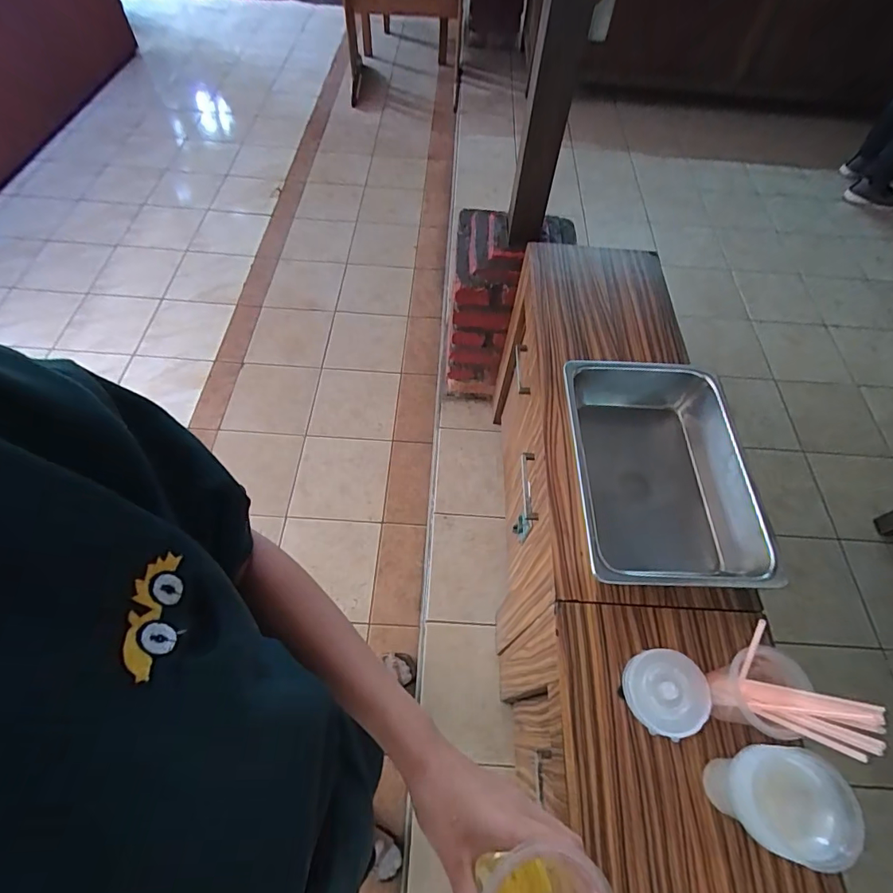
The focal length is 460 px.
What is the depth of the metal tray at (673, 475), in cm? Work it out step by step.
Endpoints: (673, 364), (673, 585)
Physical span ≈ 34.8 cm
Span in pixels = 585 − 364 = 221 px
Distance from the camera = focal length × physical span ÷ span in pixels = 460 × 34.8 ÷ 221 = 72.4 cm
